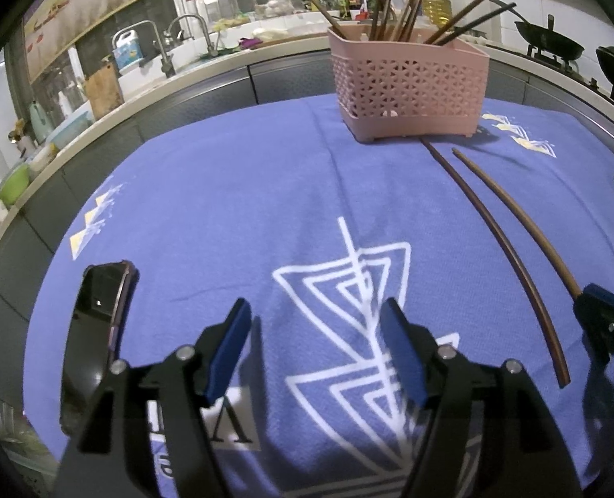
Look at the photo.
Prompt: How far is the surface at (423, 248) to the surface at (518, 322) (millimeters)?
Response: 77 mm

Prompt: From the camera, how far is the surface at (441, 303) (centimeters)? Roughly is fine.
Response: 12 cm

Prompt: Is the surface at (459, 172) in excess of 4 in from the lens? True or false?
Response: true

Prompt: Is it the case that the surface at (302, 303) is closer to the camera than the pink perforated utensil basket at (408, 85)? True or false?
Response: true

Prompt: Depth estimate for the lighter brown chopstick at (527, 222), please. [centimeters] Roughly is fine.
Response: 13 cm

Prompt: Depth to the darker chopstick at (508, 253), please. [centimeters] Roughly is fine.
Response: 12 cm

